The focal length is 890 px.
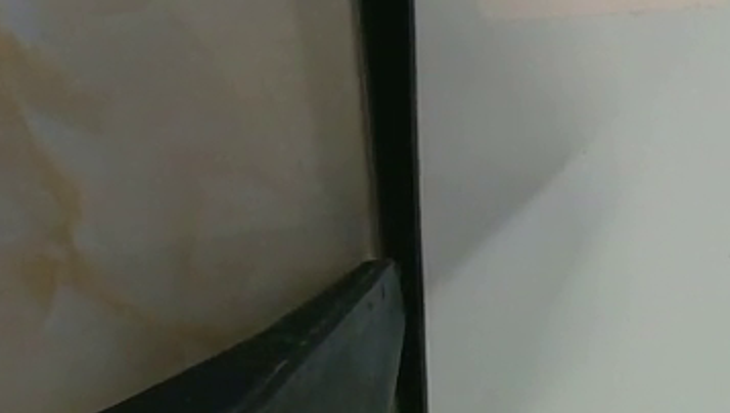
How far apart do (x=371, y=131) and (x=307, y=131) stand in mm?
11

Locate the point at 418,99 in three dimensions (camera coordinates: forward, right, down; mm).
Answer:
(145, 9, -17)

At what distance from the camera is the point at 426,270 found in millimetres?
153

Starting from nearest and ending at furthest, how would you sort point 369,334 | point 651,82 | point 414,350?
1. point 369,334
2. point 414,350
3. point 651,82

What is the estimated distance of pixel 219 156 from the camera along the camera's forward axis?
0.462 feet

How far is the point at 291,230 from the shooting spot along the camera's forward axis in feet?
0.492

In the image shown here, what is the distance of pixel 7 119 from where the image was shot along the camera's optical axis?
0.406 ft

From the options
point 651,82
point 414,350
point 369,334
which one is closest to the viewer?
point 369,334

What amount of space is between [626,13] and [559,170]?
36 mm

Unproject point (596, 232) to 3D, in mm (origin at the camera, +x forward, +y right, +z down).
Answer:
(180, 48, 5)

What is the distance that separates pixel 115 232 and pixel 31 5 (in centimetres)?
3.2

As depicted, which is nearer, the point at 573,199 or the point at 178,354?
the point at 178,354

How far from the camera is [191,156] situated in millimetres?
138

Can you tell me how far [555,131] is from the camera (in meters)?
0.167

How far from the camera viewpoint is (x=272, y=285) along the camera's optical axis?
14.9 cm

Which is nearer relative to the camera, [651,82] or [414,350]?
[414,350]

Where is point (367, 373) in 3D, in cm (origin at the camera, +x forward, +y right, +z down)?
(13.0, 0.1, 2.4)

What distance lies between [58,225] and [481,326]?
7.3cm

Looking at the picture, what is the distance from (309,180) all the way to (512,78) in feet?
0.130

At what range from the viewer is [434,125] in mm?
148

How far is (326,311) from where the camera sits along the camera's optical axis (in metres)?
0.125

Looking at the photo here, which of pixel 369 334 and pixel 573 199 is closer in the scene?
pixel 369 334
